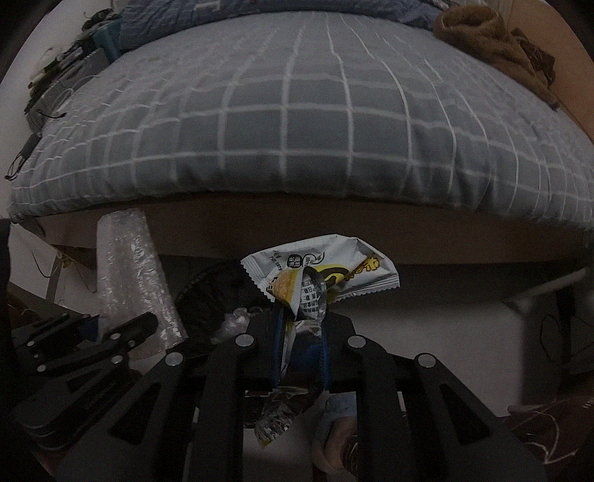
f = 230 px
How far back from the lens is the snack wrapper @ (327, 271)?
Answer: The snack wrapper @ (327, 271) sits about 118 mm away.
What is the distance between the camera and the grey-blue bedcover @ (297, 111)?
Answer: Roughly 152 mm.
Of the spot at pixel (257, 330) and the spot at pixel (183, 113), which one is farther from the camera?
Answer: The spot at pixel (183, 113).
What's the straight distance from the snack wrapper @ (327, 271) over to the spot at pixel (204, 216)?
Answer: 204 mm or so.
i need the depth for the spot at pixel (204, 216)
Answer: It's roughly 265 mm from the lens.
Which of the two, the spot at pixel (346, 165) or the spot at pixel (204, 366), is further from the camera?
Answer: The spot at pixel (346, 165), I'd say.
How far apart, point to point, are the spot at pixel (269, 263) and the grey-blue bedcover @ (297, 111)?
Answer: It comes to 113 mm.
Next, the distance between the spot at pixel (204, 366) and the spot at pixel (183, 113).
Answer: ~197 mm
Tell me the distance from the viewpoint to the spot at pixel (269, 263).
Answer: It's about 130 mm away.
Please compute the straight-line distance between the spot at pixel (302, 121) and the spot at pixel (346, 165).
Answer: Just about 47 mm.
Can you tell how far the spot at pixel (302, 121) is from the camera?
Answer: I'd say 153 mm.
